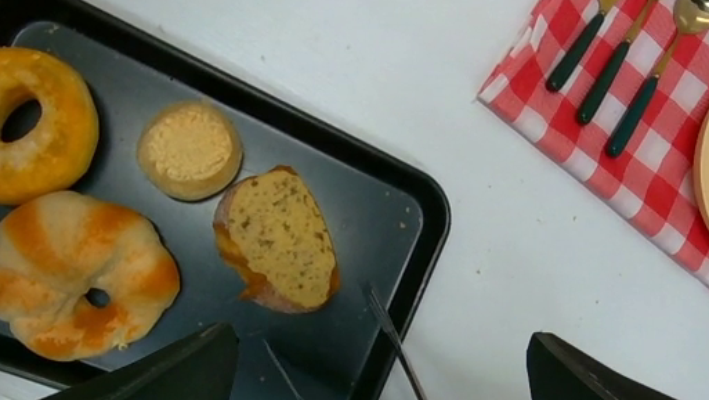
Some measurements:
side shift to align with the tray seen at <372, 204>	1.8 centimetres left
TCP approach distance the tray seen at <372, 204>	23.2 centimetres
